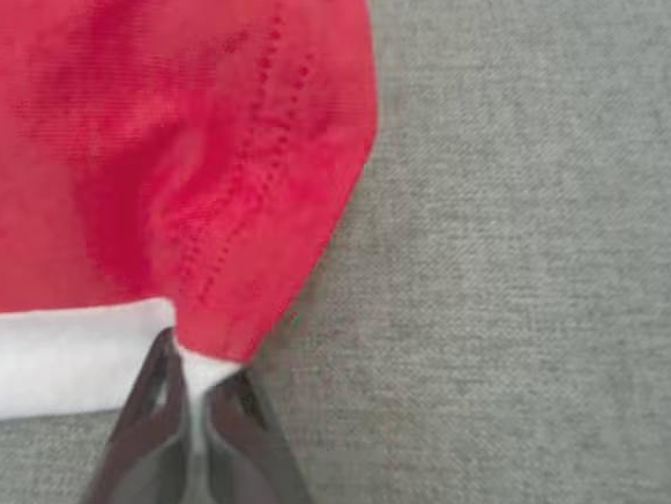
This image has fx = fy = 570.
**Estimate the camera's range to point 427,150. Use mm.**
Roughly 118 millimetres from the viewpoint.

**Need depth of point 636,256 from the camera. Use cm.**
About 11.0 centimetres from the camera.

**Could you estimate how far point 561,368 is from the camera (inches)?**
I'd say 3.9 inches.

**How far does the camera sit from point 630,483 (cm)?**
Approximately 9.3 centimetres.

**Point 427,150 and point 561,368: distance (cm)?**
4.7 centimetres

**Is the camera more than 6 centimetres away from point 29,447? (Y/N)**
Y

